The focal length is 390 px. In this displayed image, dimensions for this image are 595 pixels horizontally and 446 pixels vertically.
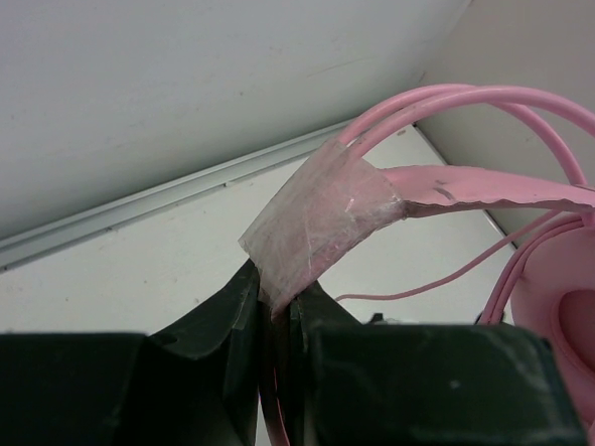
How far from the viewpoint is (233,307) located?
0.096 m

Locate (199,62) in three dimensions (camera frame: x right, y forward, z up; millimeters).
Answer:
(-132, 527, 216)

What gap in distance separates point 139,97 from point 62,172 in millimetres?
162

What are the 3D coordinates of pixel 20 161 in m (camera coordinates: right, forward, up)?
(-0.357, 0.497, 0.079)

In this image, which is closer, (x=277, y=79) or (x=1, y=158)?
(x=1, y=158)

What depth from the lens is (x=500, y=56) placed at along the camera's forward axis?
76.2 cm

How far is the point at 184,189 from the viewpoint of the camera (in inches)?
27.63

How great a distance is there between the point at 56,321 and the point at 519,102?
1.974ft

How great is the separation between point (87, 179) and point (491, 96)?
60.5 centimetres

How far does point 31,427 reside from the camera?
29 mm

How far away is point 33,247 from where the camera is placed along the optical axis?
0.584 meters

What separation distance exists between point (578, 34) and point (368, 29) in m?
0.346

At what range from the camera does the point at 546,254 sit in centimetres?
16.4

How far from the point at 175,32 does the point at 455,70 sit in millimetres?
630

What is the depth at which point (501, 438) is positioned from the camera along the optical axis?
0.029 m

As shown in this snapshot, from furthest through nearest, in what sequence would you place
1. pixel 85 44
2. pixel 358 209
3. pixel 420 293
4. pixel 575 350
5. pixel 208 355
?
pixel 420 293
pixel 85 44
pixel 575 350
pixel 358 209
pixel 208 355

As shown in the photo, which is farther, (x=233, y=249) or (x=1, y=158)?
(x=233, y=249)

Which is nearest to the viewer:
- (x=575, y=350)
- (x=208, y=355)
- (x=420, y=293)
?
(x=208, y=355)

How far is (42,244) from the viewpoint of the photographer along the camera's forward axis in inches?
23.19

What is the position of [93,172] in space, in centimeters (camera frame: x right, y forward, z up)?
(-31.1, 59.0, 7.6)

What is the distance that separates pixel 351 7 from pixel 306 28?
8.2 centimetres

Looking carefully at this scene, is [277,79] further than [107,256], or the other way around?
[277,79]

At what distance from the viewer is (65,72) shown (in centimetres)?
42.8
